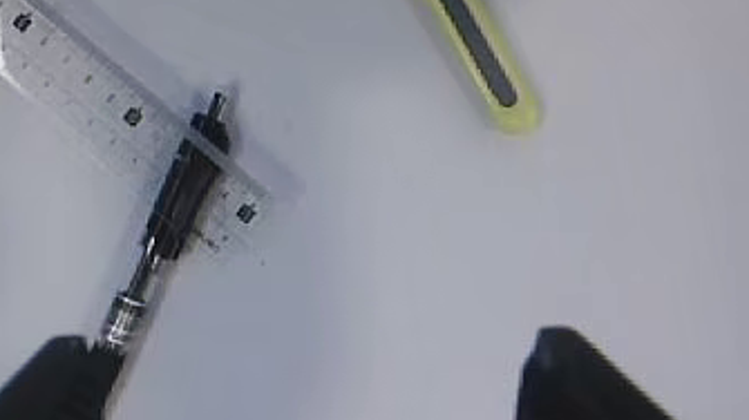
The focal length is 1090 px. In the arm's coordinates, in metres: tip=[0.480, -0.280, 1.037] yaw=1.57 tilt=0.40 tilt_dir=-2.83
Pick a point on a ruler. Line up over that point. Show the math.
Ruler: pixel (90, 79)
Spot straight below the gripper: (377, 173)
Error right in the image ≈ -0.095 m
Error up in the image ≈ 0.032 m
Image right, in the arm's axes = (cos(yaw), sin(yaw)) = (cos(1.57), sin(1.57)) = (0.001, 1.000)
Image up, in the arm's axes = (-sin(yaw), cos(yaw)) = (-1.000, 0.001)
Move = error right × image right + error up × image up = -0.095 × (0.001, 1.000) + 0.032 × (-1.000, 0.001) = (-0.032, -0.095) m
Target = tip + move = (0.480, -0.280) + (-0.032, -0.095) = (0.448, -0.375) m
Length of the move = √((-0.032)² + (-0.095)²) = 0.100 m
Lined up before the move (within 0.02 m)? 0.100 ≥ 0.02, so no
